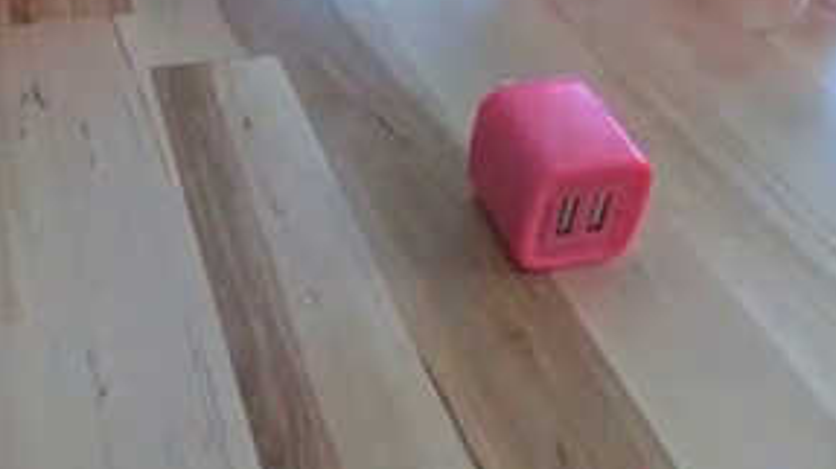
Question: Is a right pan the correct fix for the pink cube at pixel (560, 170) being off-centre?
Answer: Yes.

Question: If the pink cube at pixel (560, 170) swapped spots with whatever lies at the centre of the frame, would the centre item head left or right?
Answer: Right.

